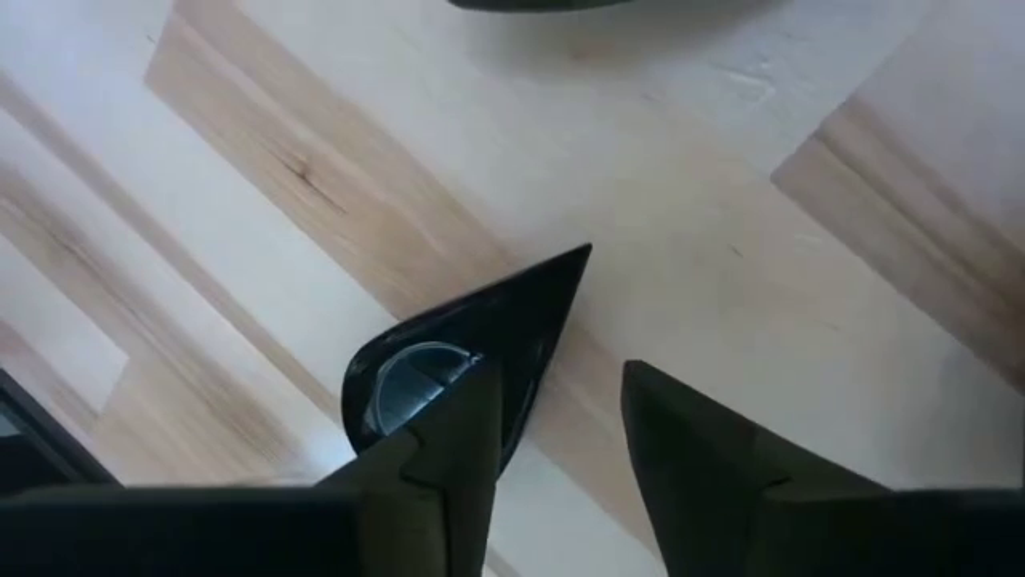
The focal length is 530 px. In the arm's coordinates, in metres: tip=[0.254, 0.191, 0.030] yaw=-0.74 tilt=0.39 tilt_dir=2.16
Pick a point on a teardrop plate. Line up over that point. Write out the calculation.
Teardrop plate: at (466, 343)
Spot straight below the gripper: (596, 336)
Error right in the image: about -0.027 m
Error up in the image: about 0.001 m
Image right, in the arm's axes = (cos(yaw), sin(yaw)) = (cos(-0.74), sin(-0.74)) = (0.738, -0.674)
Image up, in the arm's axes = (-sin(yaw), cos(yaw)) = (0.674, 0.738)
Move = error right * image right + error up * image up = -0.027 * (0.738, -0.674) + 0.001 * (0.674, 0.738) = (-0.019, 0.019) m
Goal = tip + move = (0.254, 0.191) + (-0.019, 0.019) = (0.235, 0.210) m
Length of the move = sqrt((-0.019)^2 + 0.019^2) = 0.027 m
Lined up before the move (within 0.02 m)? 0.027 >= 0.02, so no
